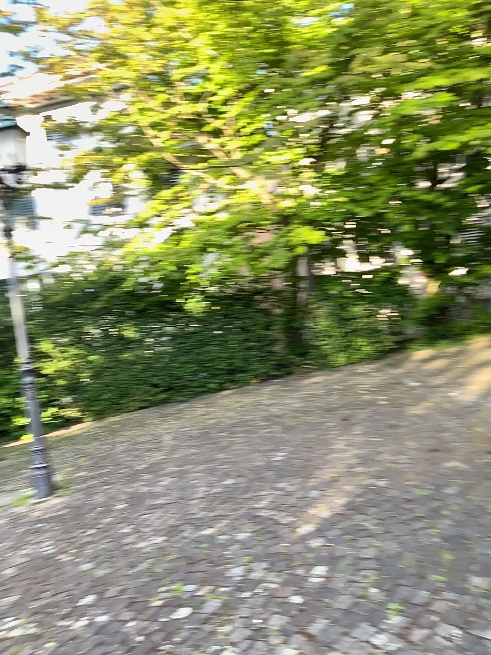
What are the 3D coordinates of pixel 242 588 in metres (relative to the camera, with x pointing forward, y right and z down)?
(2.58, -0.01, 1.27)

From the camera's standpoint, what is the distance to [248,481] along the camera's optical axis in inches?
167

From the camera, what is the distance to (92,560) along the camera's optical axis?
3.26 m

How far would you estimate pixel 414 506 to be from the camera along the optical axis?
3.08 meters

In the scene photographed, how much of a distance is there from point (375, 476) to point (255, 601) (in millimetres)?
1550

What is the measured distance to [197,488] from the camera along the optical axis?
4.29 m

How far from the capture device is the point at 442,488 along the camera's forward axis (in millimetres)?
3264

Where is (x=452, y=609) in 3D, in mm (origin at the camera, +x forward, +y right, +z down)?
(2109, 808, 1119)

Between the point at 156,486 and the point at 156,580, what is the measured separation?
178 cm

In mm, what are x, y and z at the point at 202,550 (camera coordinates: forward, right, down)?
(3105, -242, 1312)

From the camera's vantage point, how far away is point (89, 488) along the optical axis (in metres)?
4.98

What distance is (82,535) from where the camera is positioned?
376 cm

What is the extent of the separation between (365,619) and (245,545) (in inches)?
40.7

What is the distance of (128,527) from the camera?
12.2ft

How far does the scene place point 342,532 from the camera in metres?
2.93
